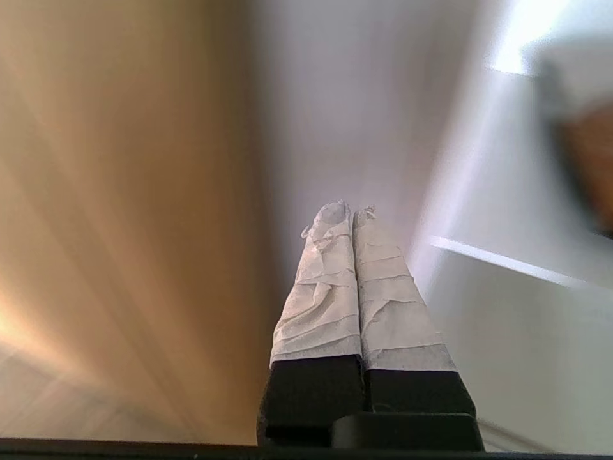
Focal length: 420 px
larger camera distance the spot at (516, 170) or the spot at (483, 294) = spot at (483, 294)
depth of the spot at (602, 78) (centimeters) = 53.9
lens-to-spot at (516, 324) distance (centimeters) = 89.7
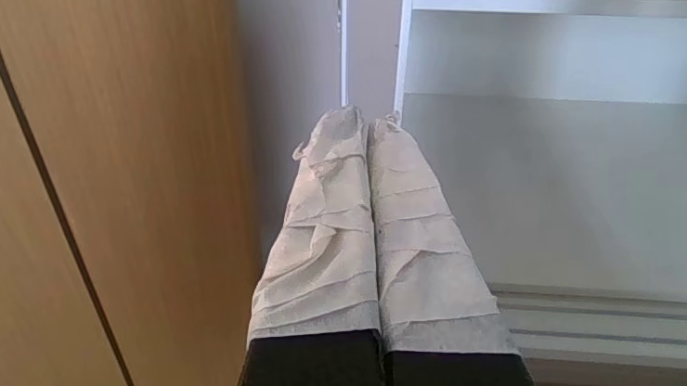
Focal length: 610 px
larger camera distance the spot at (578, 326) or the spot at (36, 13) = spot at (578, 326)
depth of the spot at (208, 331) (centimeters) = 63.4
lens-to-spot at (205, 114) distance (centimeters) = 43.0
